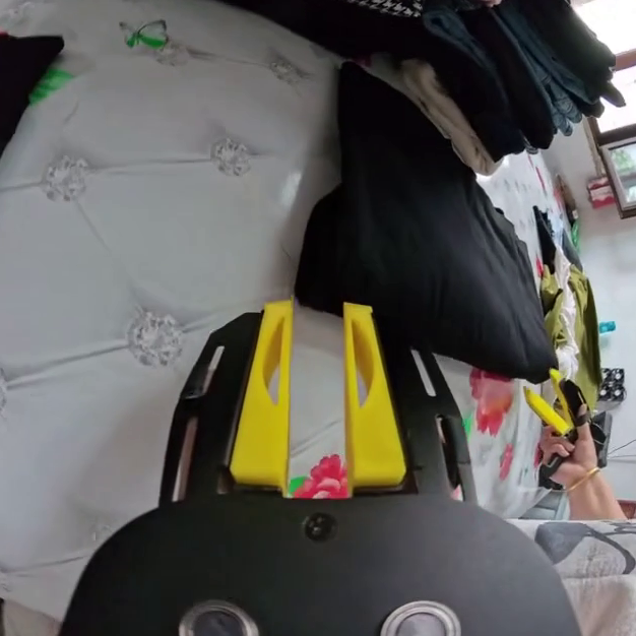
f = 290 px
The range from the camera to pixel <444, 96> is 37.3 centimetres.
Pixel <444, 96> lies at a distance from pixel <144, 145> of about 47.7 centimetres.
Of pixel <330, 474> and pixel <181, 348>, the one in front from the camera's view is pixel <181, 348>.
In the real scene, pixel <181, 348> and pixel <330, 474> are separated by 18.0 centimetres, point to point.
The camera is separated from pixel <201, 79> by 20.0 centimetres.
